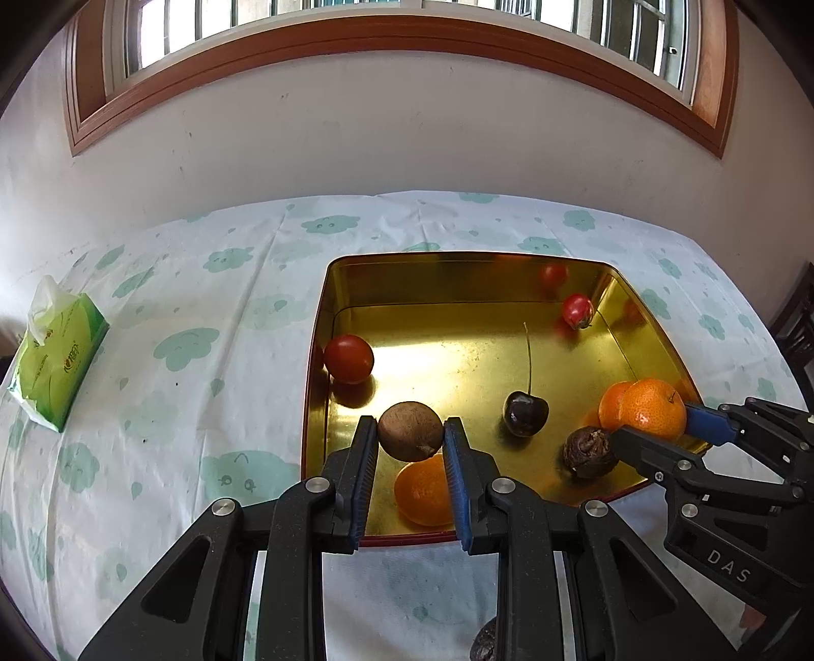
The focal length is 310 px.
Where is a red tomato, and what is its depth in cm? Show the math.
Location: (349, 356)
Endpoints: (348, 334), (348, 384)
Apparent span = 384 - 334 = 50 px
Real span ≈ 3.0 cm
Depth = focal length * real span / apparent span = 310 * 3.0 / 50 = 18.6 cm
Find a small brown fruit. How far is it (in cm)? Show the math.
Location: (411, 430)
Endpoints: (378, 431), (442, 431)
Apparent span = 442 - 378 = 64 px
Real span ≈ 2.4 cm
Depth = focal length * real span / apparent span = 310 * 2.4 / 64 = 11.6 cm
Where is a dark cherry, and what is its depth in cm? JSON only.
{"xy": [524, 412], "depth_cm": 16.6}
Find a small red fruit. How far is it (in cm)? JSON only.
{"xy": [578, 308], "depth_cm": 22.5}
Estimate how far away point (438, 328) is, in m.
0.233
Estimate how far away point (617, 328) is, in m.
0.229
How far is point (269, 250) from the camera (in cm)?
30.1
